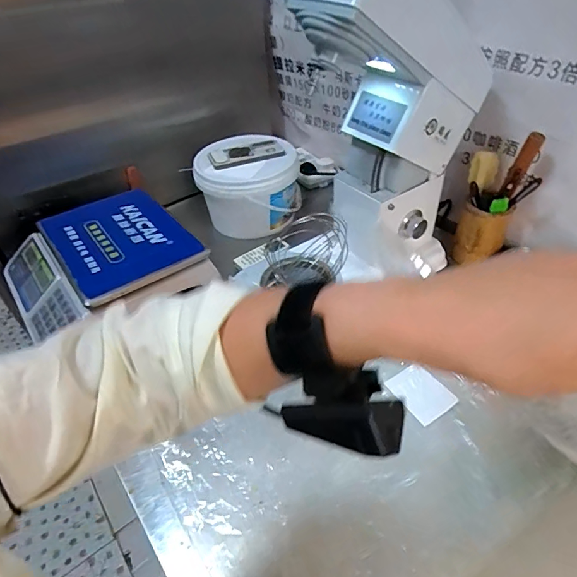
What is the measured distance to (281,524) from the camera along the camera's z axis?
512 mm

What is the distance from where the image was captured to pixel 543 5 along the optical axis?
2.041 ft

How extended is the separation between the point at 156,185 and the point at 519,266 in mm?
1434

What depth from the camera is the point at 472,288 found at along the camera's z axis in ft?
0.652

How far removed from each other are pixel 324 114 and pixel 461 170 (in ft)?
1.322

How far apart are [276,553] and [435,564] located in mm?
182

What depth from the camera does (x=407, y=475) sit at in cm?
54.7

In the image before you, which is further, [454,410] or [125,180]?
[125,180]

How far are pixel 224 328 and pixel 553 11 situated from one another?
716mm

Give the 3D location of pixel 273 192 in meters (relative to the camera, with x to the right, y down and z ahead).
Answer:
(-0.033, -0.205, 0.884)

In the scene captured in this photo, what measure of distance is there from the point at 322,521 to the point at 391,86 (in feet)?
2.122

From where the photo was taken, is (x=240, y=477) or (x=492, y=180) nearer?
(x=240, y=477)

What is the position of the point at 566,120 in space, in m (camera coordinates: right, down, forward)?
(0.441, -0.266, 0.659)

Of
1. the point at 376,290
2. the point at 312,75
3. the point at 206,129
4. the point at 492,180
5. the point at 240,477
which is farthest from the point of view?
the point at 206,129

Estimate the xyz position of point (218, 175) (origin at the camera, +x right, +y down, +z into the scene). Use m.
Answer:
(-0.148, -0.239, 0.877)

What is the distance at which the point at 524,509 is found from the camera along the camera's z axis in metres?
0.512

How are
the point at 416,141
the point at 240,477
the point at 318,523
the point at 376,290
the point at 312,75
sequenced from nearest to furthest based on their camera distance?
1. the point at 376,290
2. the point at 318,523
3. the point at 240,477
4. the point at 416,141
5. the point at 312,75

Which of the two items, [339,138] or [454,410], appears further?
[339,138]

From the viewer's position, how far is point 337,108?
3.464ft

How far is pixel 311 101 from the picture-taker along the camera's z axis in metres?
1.096

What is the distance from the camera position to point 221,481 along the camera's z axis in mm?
558

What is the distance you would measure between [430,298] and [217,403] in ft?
0.468

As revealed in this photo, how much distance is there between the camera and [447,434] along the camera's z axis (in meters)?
0.588
